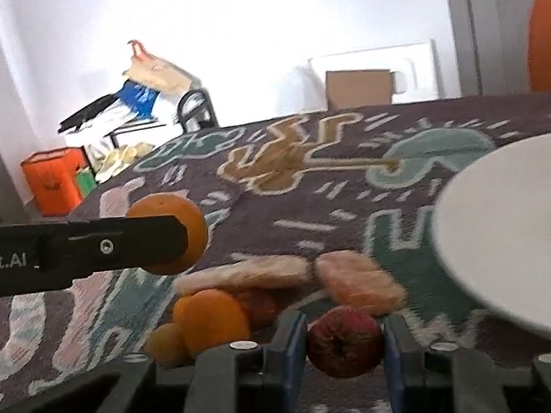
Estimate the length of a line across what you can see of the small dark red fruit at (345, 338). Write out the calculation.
Real size ≈ 1.8 cm
Edge pixels: (345, 306), (345, 379)
Apparent size = 379 - 306 = 73 px
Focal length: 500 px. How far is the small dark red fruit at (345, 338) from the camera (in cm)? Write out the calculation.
Distance = focal length × real size / apparent size = 500 × 1.8 / 73 = 12.3 cm
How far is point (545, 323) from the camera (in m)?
0.192
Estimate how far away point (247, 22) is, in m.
1.815
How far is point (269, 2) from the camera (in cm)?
175.0
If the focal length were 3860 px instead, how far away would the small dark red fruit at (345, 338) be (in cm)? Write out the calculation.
Distance = focal length × real size / apparent size = 3860 × 1.8 / 73 = 95.2 cm
